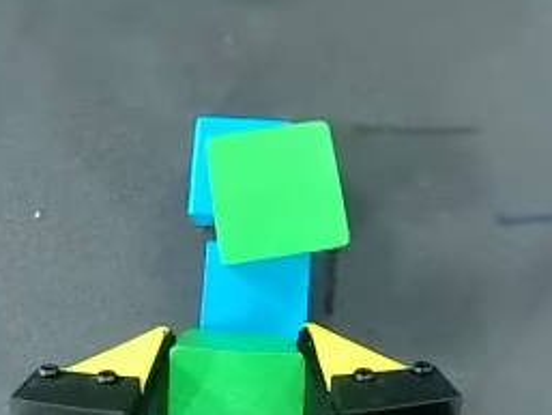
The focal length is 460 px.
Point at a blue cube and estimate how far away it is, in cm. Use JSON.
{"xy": [260, 295], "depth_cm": 12.6}
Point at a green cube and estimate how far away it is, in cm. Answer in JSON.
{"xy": [273, 177], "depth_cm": 10.3}
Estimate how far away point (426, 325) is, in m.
0.149
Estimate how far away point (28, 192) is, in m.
0.163
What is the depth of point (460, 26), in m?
0.179
